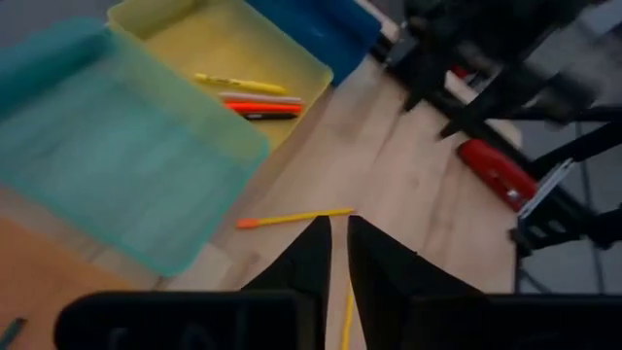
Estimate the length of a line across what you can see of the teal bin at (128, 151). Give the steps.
Real size ≈ 19.4 cm
Edge pixels: (64, 218), (158, 62)
Apparent size = √((158 - 64)² + (218 - 62)²) = 182 px
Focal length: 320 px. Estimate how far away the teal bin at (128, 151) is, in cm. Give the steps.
Depth = focal length · real size / apparent size = 320 · 19.4 / 182 = 34.1 cm
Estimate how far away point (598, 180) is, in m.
3.112
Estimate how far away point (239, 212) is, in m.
0.387
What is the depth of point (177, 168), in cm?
37.5
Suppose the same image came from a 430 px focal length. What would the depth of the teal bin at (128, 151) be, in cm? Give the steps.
Depth = focal length · real size / apparent size = 430 · 19.4 / 182 = 45.8 cm
